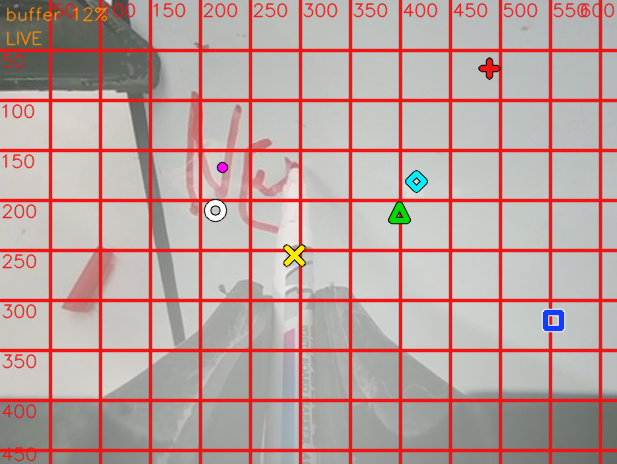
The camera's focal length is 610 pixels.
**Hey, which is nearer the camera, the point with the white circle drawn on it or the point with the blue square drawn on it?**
The point with the blue square drawn on it is closer.

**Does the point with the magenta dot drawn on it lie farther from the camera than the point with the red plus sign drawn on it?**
yes

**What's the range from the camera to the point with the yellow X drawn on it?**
That's 150 mm.

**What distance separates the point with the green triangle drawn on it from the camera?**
Looks like 190 mm.

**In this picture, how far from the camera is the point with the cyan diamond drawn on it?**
Somewhere near 184 mm.

